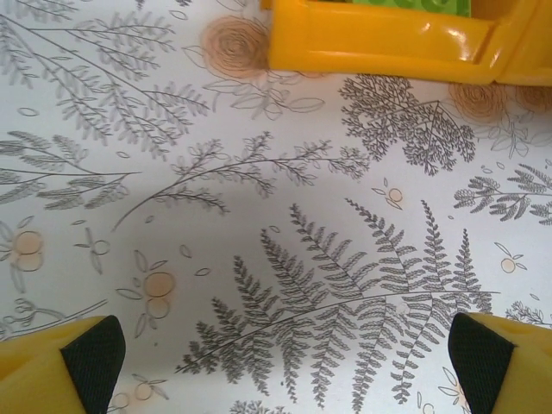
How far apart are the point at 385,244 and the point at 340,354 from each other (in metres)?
0.06

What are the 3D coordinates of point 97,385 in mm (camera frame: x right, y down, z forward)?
(-45, 44, 82)

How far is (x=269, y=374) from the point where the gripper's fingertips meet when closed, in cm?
6.7

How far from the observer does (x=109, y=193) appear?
153 millimetres

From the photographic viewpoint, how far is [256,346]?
0.491 feet

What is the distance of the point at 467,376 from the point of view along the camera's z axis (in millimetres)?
86

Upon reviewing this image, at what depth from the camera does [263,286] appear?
0.512ft

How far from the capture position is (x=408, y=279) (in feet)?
0.56

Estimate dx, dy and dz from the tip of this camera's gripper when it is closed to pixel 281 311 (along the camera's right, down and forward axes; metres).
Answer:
(-0.001, 0.014, 0.061)

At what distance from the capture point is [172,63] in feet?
0.57

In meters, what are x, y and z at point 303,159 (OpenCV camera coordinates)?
(0.013, -0.025, 0.174)

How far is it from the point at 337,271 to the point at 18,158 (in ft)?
0.51

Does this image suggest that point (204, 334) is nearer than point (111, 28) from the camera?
Yes

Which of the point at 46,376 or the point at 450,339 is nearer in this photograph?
the point at 46,376

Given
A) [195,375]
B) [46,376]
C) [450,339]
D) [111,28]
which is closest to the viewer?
[46,376]

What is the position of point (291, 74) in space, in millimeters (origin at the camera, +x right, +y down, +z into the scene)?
(7, -73, 184)

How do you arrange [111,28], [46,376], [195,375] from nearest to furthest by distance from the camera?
[46,376] < [195,375] < [111,28]

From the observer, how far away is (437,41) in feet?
0.52

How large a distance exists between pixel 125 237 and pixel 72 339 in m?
0.08

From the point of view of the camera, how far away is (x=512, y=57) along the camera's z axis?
0.16 meters

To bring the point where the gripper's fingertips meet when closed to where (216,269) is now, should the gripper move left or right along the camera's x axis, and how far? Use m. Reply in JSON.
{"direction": "left", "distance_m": 0.030}

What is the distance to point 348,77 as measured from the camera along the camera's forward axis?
19.0cm

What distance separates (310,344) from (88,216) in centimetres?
11.6

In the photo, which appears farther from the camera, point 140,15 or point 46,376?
point 140,15

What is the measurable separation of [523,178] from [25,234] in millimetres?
260

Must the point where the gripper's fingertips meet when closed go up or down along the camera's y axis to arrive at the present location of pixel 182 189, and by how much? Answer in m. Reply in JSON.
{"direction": "up", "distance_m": 0.043}

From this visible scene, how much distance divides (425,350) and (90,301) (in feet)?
0.51
